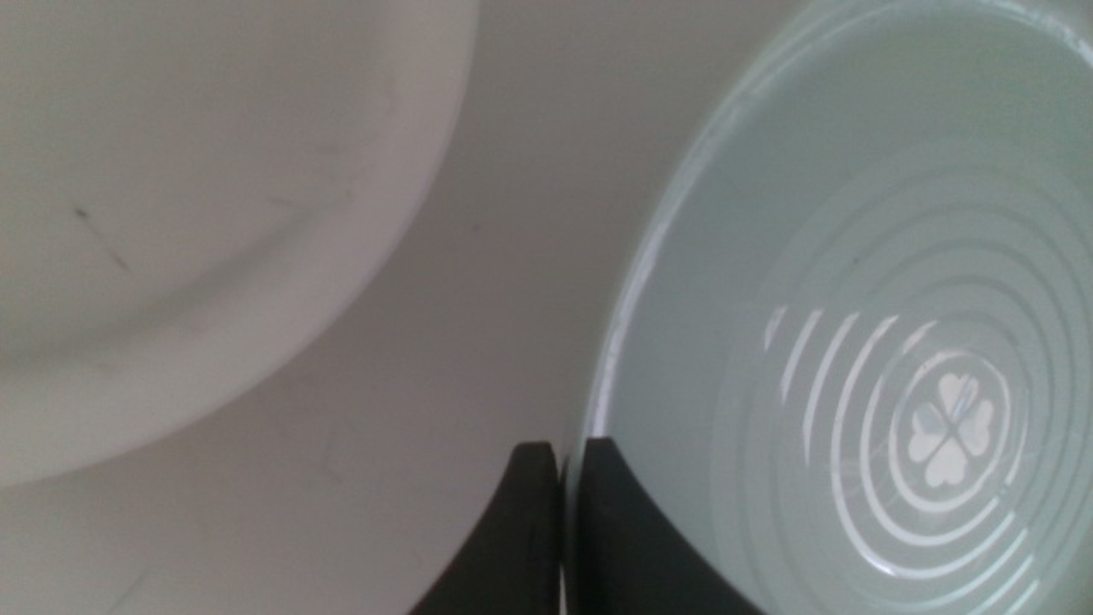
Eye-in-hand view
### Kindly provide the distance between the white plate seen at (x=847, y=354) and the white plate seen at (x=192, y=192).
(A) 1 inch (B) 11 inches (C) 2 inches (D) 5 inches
D

